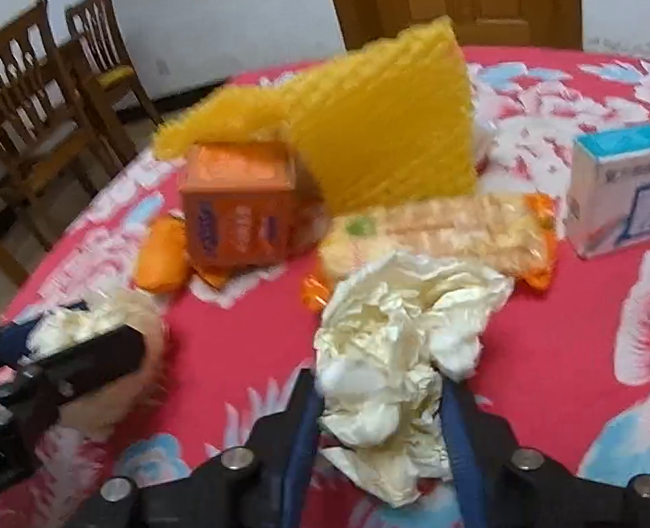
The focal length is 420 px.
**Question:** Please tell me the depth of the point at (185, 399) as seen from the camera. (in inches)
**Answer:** around 6.3 inches

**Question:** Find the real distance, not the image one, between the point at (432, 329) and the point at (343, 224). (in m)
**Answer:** around 0.079 meters

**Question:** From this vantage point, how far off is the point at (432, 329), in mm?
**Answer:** around 102 millimeters

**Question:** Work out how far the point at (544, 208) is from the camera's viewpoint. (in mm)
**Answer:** around 157 millimeters

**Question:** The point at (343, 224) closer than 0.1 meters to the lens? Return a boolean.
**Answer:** false

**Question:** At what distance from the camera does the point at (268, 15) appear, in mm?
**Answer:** around 1624 millimeters

